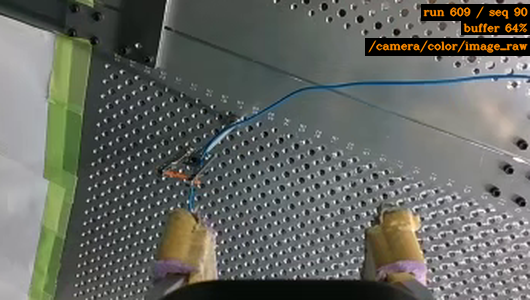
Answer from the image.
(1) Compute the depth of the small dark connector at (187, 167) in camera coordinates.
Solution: 60.0 cm.
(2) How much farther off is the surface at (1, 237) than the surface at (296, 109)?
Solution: 20.5 cm.
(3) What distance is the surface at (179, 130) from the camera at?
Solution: 58.2 cm.
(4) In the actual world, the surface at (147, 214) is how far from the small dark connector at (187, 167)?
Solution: 10.1 cm.
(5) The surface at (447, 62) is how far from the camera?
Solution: 47.2 cm.
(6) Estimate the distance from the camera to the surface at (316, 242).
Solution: 59.0 cm.
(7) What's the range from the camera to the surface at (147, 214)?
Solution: 64.3 cm.
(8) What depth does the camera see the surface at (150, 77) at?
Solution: 56.6 cm.
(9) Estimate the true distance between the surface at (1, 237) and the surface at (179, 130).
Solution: 37.9 cm.
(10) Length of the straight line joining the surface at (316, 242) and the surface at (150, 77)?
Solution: 29.2 cm.
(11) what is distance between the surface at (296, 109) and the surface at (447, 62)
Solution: 17.0 cm.
